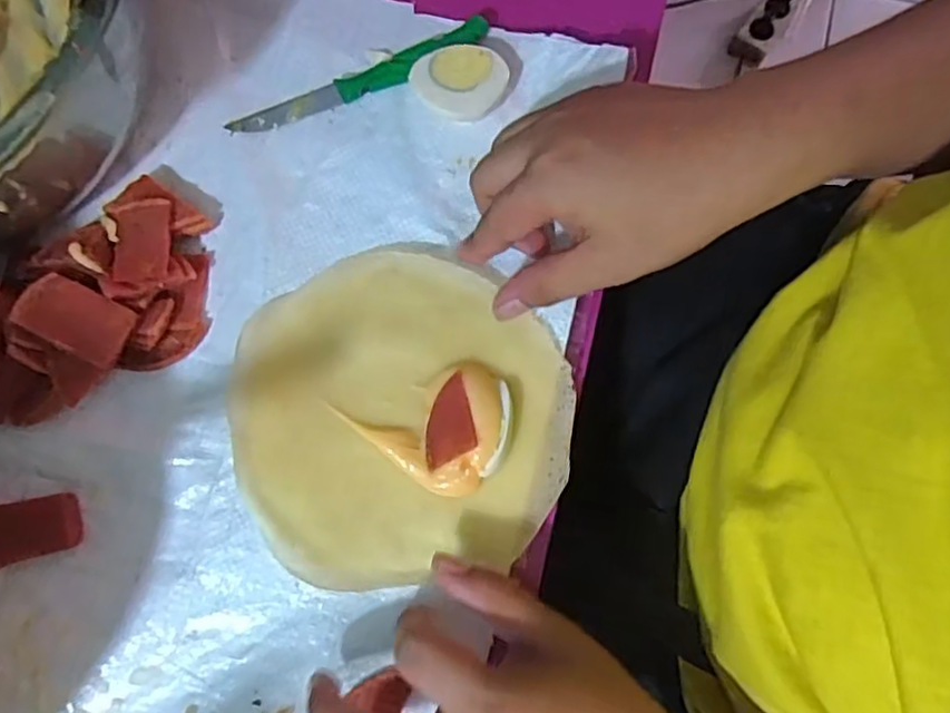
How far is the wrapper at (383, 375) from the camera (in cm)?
36.0
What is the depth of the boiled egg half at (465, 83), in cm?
38.5
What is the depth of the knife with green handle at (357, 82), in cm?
39.1
